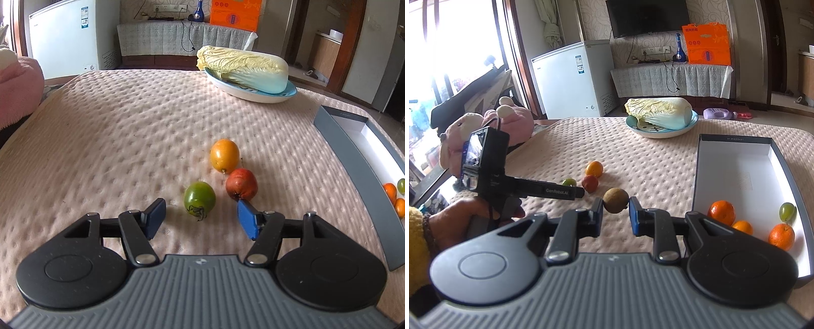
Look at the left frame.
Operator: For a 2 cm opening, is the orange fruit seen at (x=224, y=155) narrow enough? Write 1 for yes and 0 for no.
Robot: 0
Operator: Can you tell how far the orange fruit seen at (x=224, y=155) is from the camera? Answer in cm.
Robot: 18.9 cm
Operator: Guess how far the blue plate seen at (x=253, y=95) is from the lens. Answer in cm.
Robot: 30.2 cm
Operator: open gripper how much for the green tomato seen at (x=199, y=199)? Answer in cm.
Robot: 2.8 cm
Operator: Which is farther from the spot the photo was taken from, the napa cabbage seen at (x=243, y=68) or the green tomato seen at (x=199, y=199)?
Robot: the napa cabbage
